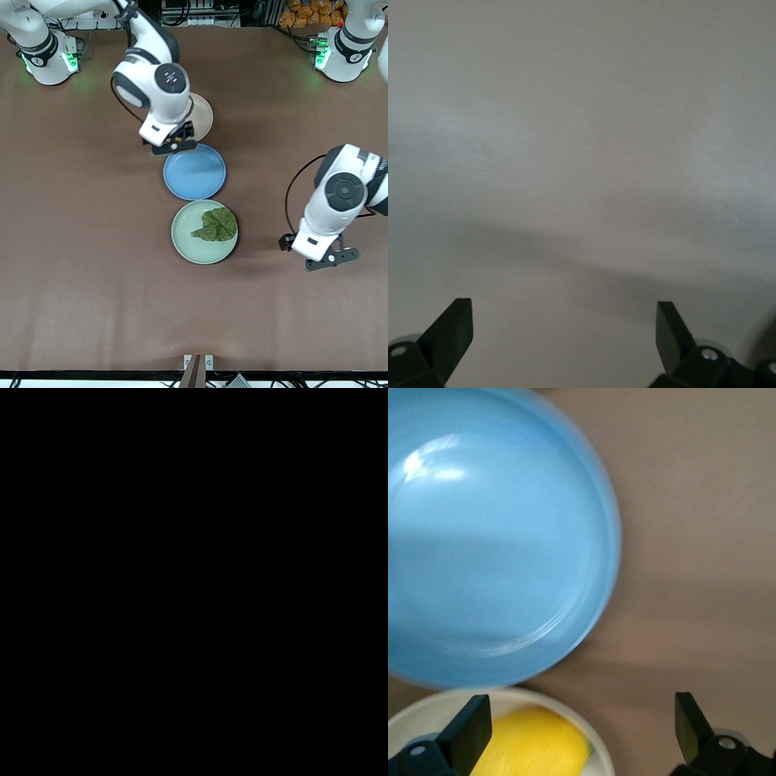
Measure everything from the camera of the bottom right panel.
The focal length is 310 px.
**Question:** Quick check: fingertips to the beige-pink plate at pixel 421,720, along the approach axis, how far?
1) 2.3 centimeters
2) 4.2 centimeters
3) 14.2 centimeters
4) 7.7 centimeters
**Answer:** 4

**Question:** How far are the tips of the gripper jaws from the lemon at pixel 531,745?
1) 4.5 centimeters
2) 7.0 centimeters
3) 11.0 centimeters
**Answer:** 2

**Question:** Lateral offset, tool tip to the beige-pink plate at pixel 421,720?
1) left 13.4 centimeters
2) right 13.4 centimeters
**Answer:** 1

